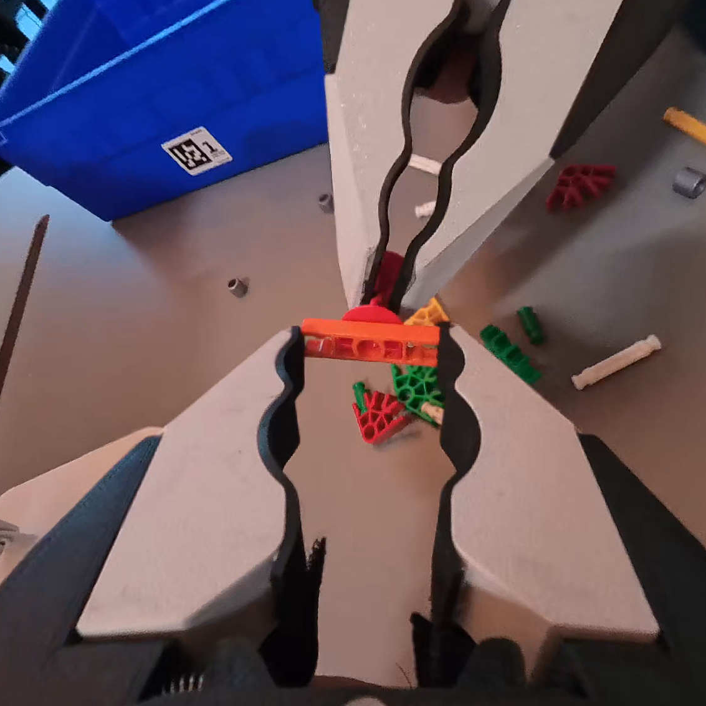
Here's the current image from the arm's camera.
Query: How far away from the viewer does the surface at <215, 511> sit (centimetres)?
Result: 7.7 centimetres
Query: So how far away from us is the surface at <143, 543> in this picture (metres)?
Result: 0.072 metres
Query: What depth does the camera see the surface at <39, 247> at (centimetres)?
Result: 50.1 centimetres
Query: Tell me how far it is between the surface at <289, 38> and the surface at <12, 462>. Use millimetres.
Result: 323 millimetres
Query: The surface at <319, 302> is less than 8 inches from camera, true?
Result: no
